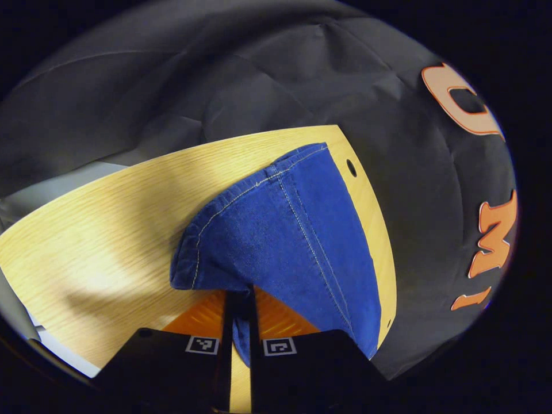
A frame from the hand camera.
1. Give me the depth of the point at <134, 237>. Measure in inches. Return JSON.
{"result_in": 3.9}
2. Say the depth of the point at <104, 238>. Measure in inches. Return JSON.
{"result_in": 3.2}
3. I'd like the distance from the camera to the point at <98, 131>. Measure in inches. Return JSON.
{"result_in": 14.0}
